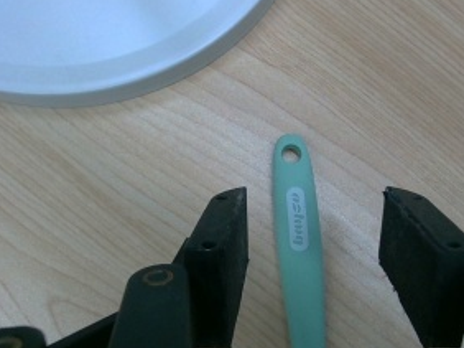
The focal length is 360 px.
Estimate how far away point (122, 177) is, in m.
0.145
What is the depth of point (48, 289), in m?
0.138
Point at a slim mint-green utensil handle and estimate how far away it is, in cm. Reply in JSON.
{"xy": [296, 223], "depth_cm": 13.7}
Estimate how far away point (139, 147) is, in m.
0.147
